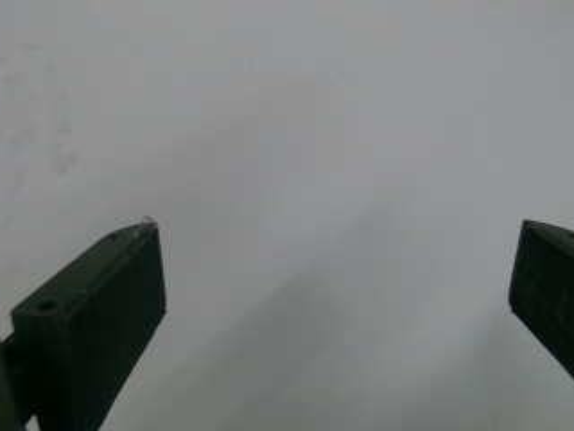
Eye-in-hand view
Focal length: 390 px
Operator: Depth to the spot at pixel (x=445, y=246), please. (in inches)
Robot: 6.1
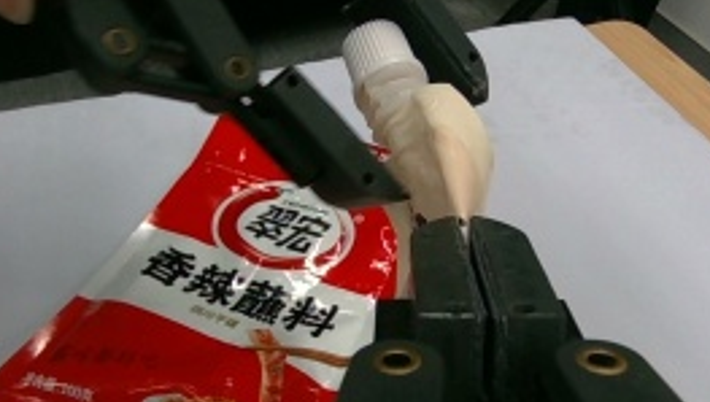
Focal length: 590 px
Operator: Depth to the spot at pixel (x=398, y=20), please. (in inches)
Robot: 6.2
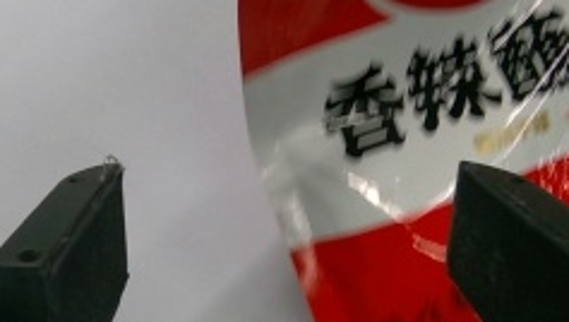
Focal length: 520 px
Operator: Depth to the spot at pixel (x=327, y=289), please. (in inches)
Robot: 6.3
